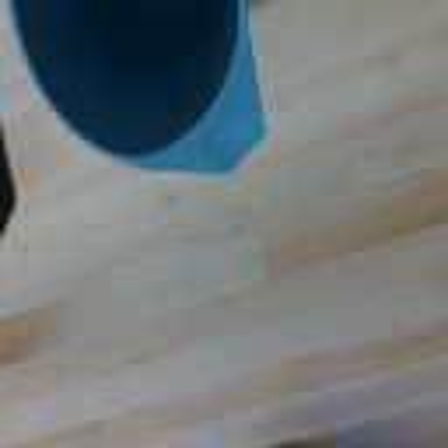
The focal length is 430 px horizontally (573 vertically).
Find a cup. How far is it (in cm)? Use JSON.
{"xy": [131, 78], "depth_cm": 20.0}
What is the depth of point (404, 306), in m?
0.343
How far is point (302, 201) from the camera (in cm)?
29.7
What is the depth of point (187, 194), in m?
0.292
